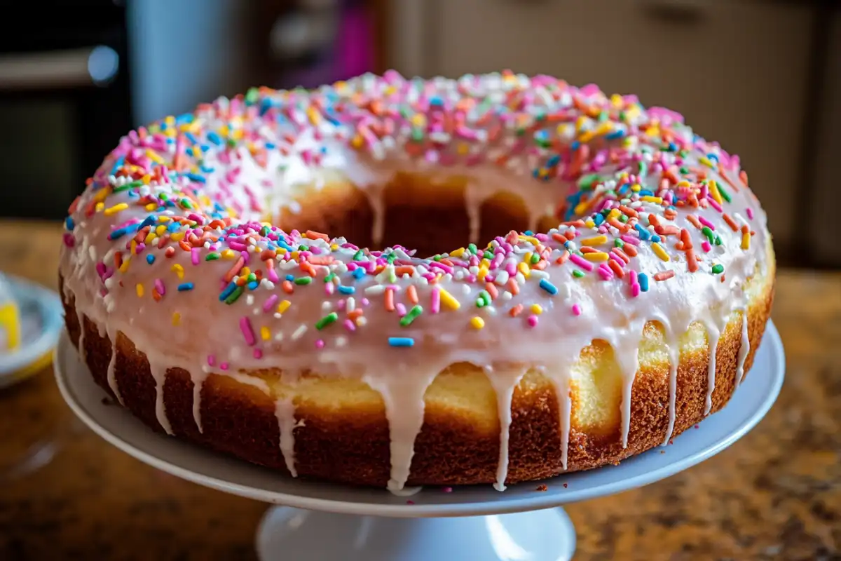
sensor-to-donut-shaped cake near (418, 279) distance (centimetres): 49.5
the spot at (722, 313) or the spot at (261, 102) nearer camera: spot at (722, 313)
relative depth the spot at (325, 181) wrt the spot at (523, 397) (centimetres): 17.0
distance from the donut-shaped cake near (418, 279) to the spot at (523, 397) (centimetres): 5.3
real distance the spot at (722, 313) to the spot at (325, 181) (centimetres): 21.3
